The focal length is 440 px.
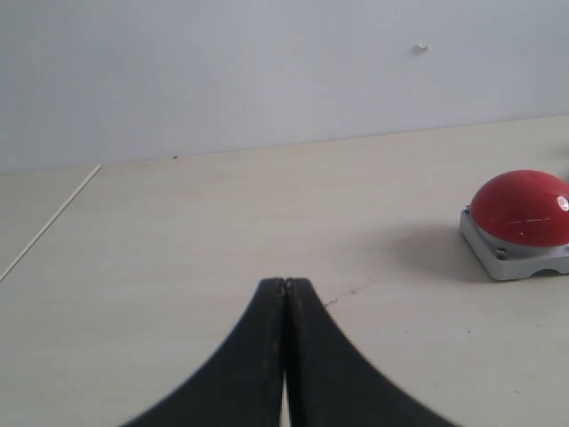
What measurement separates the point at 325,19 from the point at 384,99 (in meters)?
0.15

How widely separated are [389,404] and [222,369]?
0.087 ft

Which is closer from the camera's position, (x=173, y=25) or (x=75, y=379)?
(x=75, y=379)

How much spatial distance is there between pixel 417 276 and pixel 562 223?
4.78 inches

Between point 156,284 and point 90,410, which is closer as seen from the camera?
point 90,410

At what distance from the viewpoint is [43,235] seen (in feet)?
1.86

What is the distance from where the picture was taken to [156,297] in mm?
428

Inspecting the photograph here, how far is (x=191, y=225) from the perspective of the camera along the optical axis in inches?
21.61

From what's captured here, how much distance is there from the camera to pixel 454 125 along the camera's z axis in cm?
69.4

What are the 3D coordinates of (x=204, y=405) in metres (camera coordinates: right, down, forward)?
(-0.011, 0.030, 0.063)

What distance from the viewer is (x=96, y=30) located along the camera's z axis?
63.7cm

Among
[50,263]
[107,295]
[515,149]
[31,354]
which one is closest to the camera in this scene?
[31,354]

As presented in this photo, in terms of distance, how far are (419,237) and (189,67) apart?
1.384 feet

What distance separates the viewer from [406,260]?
41.9 centimetres

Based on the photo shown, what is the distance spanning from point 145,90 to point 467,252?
1.707 ft

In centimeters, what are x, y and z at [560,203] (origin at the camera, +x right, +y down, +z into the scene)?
(22.2, 0.8, 35.4)

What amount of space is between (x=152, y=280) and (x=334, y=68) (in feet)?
1.31

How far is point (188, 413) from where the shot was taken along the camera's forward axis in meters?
0.06

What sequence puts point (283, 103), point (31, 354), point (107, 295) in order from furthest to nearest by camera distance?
point (283, 103) > point (107, 295) > point (31, 354)

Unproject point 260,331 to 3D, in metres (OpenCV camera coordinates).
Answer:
(-0.004, 0.026, 0.084)

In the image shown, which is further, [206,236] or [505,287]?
[206,236]

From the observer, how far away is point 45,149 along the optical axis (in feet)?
2.45

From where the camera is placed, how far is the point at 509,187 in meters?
0.38
